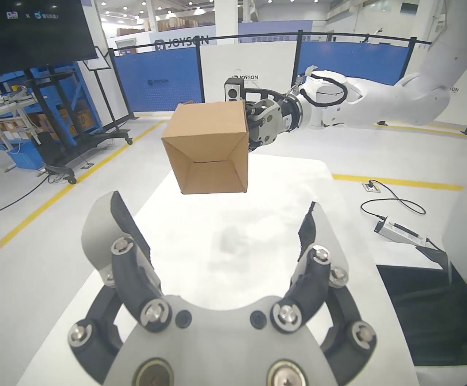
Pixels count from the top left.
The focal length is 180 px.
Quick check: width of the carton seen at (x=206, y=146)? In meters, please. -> 0.08m
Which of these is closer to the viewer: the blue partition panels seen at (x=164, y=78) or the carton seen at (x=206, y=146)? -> The carton
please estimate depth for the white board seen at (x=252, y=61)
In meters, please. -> 2.45m
